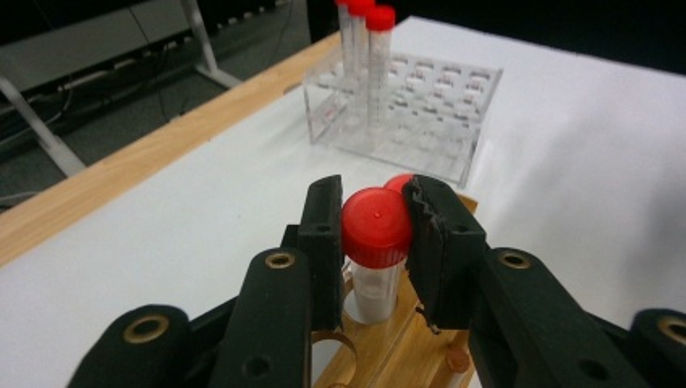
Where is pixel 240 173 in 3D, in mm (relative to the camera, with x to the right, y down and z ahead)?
(-95, -19, 327)

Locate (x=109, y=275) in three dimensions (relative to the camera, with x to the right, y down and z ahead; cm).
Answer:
(-17.1, 6.0, 25.6)

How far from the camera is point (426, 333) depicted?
201mm

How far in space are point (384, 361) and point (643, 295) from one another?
208 millimetres

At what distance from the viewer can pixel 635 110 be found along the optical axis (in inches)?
14.43

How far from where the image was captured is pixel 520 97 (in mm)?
396

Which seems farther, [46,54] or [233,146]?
[46,54]

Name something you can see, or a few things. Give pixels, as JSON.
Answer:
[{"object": "clear plastic rack", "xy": [405, 104]}, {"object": "clear tube", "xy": [374, 243]}]

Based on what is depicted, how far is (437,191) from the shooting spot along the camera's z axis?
0.299 feet

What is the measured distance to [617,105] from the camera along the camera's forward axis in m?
0.374

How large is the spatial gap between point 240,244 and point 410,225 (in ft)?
0.669

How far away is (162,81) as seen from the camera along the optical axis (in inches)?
68.35

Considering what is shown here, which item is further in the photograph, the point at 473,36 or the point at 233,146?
the point at 473,36

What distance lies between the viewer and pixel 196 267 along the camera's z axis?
258 millimetres

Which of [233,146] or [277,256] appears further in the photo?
[233,146]

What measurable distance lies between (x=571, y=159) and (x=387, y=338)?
0.286 metres

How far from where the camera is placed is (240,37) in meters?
2.055

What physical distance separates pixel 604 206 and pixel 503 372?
0.284 meters
